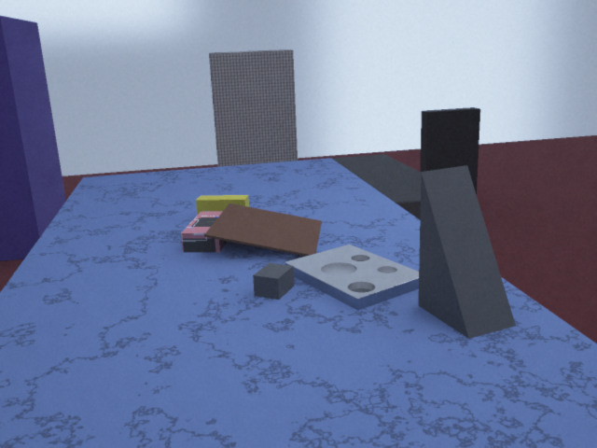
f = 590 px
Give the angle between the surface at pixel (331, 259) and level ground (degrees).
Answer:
2 deg
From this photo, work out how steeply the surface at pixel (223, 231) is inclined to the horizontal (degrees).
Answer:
12 deg
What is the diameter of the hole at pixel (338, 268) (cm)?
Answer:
4.8 cm
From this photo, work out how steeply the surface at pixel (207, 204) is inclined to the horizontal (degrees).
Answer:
87 deg
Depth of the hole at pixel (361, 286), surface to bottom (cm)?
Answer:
0.9 cm
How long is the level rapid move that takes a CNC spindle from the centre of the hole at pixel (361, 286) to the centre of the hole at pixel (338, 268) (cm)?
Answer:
6.8 cm
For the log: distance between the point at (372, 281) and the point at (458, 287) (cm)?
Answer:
13.3 cm
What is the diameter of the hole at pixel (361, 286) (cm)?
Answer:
3.4 cm
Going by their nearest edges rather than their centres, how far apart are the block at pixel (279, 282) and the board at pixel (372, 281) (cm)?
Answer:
1.7 cm
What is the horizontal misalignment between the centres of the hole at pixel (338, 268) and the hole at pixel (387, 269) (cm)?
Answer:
6.4 cm
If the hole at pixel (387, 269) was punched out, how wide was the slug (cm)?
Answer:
2.6 cm
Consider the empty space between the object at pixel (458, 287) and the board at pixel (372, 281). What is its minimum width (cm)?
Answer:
3.5 cm
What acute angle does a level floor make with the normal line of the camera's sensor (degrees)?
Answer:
17 deg
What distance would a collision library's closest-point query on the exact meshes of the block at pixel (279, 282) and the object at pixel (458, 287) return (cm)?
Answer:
16.6 cm
